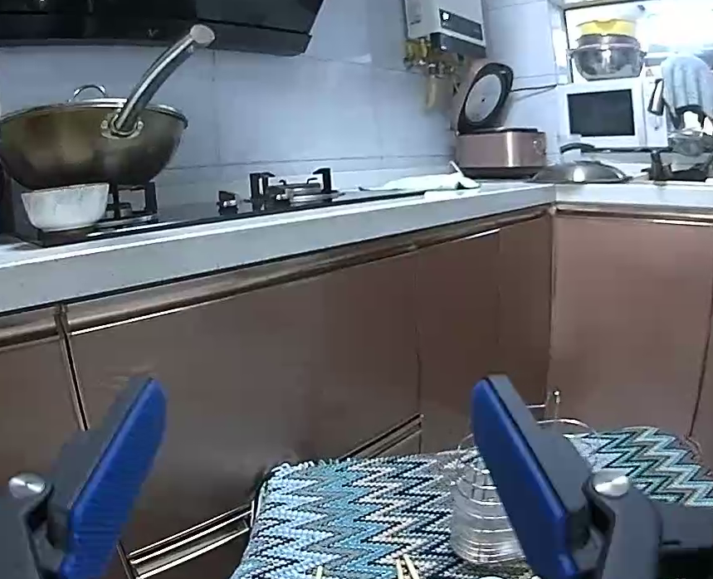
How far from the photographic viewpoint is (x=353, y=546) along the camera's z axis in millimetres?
526

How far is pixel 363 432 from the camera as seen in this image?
81.3 centimetres

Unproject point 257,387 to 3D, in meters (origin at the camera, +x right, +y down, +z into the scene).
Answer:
(-0.126, 0.128, 0.643)

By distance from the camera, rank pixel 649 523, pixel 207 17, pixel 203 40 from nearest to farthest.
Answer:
pixel 649 523 → pixel 203 40 → pixel 207 17

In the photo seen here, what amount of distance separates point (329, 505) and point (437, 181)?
30.43 inches

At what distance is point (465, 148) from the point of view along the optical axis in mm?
1709

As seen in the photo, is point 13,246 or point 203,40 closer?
point 203,40

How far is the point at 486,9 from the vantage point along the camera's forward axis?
1.773 m

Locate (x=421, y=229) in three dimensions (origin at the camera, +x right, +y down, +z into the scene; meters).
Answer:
(0.109, -0.100, 0.848)

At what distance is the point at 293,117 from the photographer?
1325mm

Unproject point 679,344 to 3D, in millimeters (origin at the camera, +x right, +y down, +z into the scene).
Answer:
(807, 153, 1086)

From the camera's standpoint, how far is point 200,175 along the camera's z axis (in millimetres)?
1155

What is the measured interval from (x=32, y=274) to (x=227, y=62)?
3.042ft

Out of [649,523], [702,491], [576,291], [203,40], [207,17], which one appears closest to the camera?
[649,523]

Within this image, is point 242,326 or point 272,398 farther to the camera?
point 272,398

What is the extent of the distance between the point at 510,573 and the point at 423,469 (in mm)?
227

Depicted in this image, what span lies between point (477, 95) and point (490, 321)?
3.276 feet

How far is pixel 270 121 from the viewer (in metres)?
1.273

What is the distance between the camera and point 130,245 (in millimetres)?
493

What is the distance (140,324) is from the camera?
0.513m

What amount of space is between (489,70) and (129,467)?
1.830 meters

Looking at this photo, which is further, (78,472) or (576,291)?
(576,291)

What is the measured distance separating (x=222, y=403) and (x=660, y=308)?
1051mm
